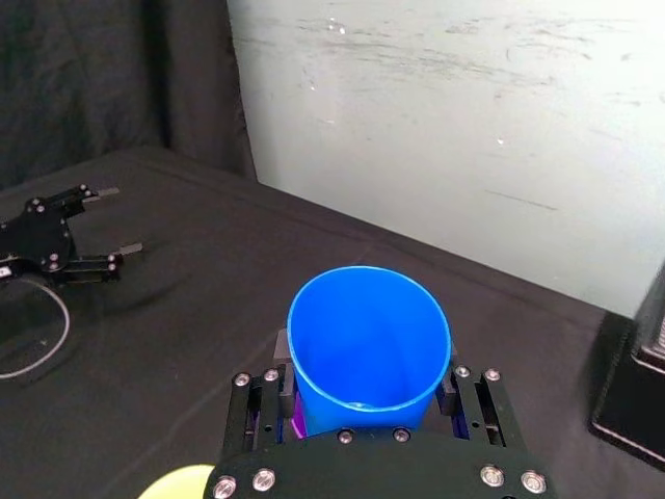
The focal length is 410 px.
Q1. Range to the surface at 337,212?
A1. approximately 0.568 m

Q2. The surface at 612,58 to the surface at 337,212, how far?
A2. approximately 0.393 m

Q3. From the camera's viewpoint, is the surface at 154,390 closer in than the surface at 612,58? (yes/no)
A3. yes

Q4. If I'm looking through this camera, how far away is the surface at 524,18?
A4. approximately 0.541 m

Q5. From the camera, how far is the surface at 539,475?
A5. approximately 0.111 m

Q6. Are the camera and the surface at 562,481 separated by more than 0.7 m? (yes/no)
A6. no

